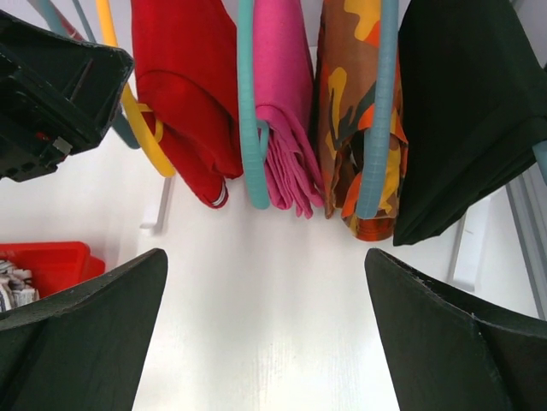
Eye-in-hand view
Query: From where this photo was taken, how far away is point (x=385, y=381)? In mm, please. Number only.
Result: 456
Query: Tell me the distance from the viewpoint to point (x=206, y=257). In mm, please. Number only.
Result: 567
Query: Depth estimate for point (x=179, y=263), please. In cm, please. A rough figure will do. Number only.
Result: 57
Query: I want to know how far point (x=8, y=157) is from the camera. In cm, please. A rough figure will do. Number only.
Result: 18
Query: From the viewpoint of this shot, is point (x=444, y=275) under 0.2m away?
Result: no
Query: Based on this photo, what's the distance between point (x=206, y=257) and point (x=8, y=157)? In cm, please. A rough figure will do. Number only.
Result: 40
